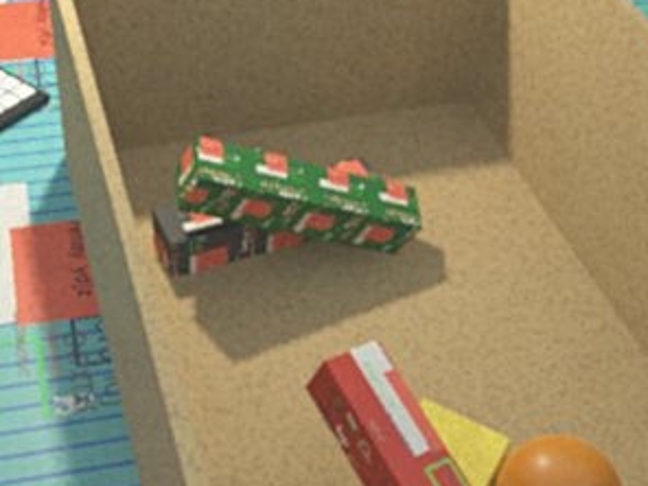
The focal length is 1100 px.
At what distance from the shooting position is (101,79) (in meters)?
0.925

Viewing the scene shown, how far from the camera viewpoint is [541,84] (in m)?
0.931

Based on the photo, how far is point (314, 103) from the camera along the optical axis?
40.06 inches

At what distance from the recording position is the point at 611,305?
884 mm

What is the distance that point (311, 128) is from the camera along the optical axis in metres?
1.026

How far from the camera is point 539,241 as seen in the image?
3.064 feet
